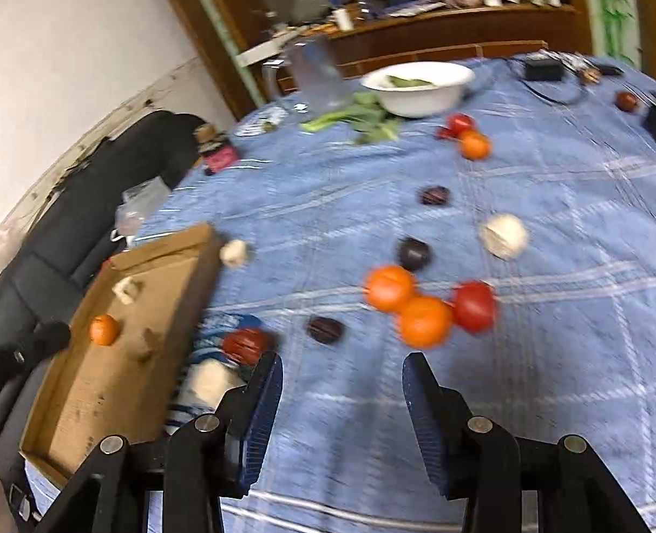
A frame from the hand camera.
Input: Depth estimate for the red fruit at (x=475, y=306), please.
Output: Maybe 18 cm.
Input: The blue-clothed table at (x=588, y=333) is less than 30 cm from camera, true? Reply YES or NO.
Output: YES
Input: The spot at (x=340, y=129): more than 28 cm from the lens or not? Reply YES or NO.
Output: YES
